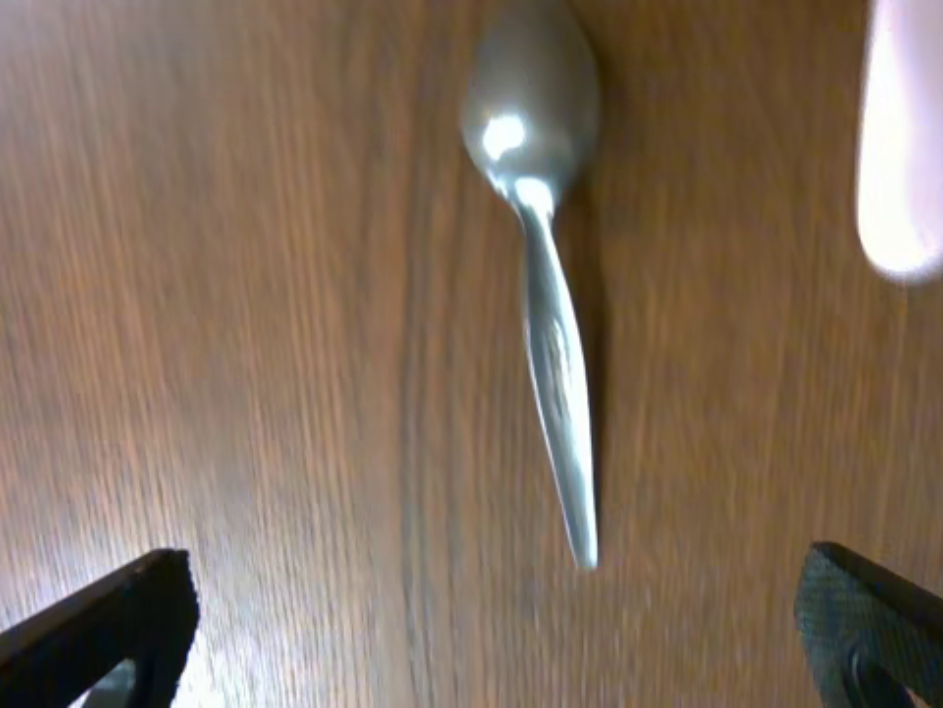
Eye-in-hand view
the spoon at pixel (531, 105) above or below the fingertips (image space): above
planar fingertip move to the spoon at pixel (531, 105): 1 cm right, then 6 cm up
